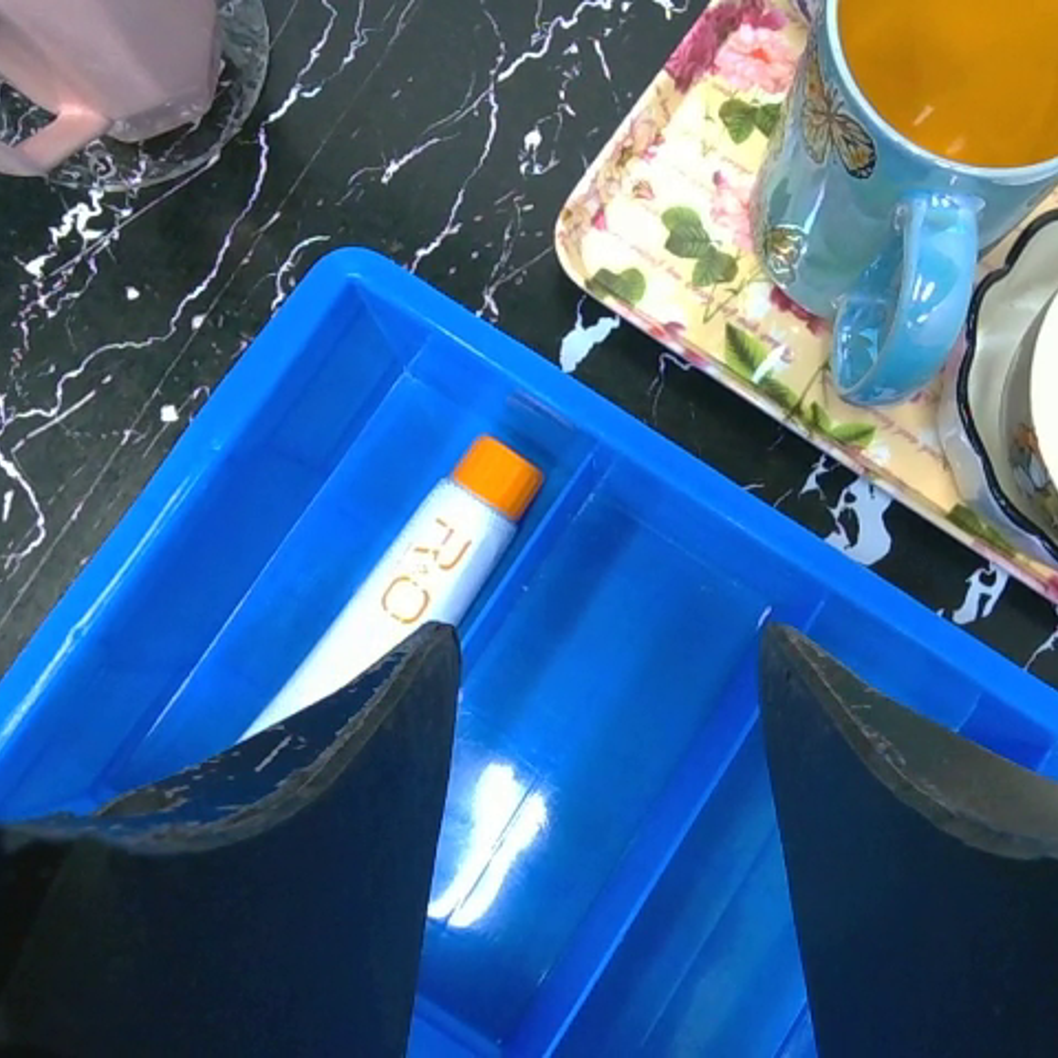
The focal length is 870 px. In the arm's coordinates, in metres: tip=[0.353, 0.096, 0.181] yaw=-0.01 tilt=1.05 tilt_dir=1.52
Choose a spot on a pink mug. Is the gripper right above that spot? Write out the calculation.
Pink mug: pixel (120, 67)
Where the gripper would land: (590, 672)
Error right in the picture ≈ -0.150 m
Error up in the picture ≈ 0.190 m
Picture right, in the arm's axes = (cos(yaw), sin(yaw)) = (cos(-0.01), sin(-0.01)) = (1.000, -0.010)
Picture up, in the arm's axes = (-sin(yaw), cos(yaw)) = (0.010, 1.000)
Move = error right * picture right + error up * picture up = -0.150 * (1.000, -0.010) + 0.190 * (0.010, 1.000) = (-0.148, 0.192) m
Target = tip + move = (0.353, 0.096) + (-0.148, 0.192) = (0.205, 0.288) m
Length of the move = sqrt((-0.148)^2 + 0.192^2) = 0.242 m
Lined up (within 0.02 m)? 0.242 >= 0.02, so no
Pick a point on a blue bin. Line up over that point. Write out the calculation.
Blue bin: pixel (609, 915)
Where the gripper would land: (590, 672)
Error right in the picture ≈ 0.005 m
Error up in the picture ≈ -0.077 m
Picture right, in the arm's axes = (cos(yaw), sin(yaw)) = (cos(-0.01), sin(-0.01)) = (1.000, -0.010)
Picture up, in the arm's axes = (-sin(yaw), cos(yaw)) = (0.010, 1.000)
Move = error right * picture right + error up * picture up = 0.005 * (1.000, -0.010) + (-0.077) * (0.010, 1.000) = (0.004, -0.077) m
Target = tip + move = (0.353, 0.096) + (0.004, -0.077) = (0.357, 0.019) m
Length of the move = sqrt(0.004^2 + (-0.077)^2) = 0.077 m
Already lined up (within 0.02 m)? 0.077 >= 0.02, so no
